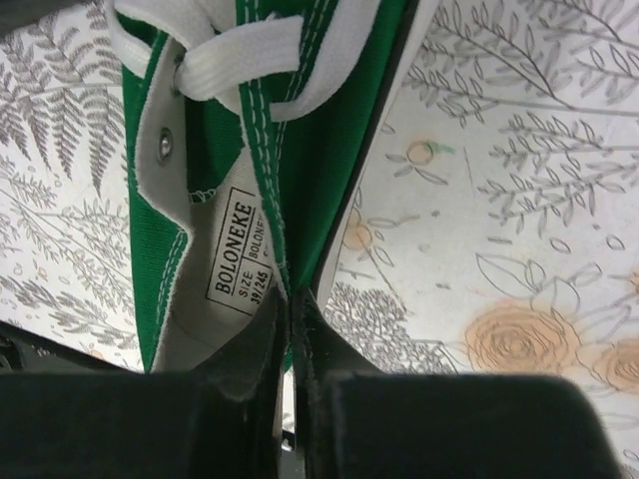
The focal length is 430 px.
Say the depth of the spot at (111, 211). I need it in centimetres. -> 20.9
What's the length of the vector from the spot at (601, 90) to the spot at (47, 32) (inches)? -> 8.0
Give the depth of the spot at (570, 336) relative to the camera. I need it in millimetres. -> 167
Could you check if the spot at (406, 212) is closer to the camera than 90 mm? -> No
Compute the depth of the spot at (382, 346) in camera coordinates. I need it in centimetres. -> 19.8
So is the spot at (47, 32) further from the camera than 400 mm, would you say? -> No
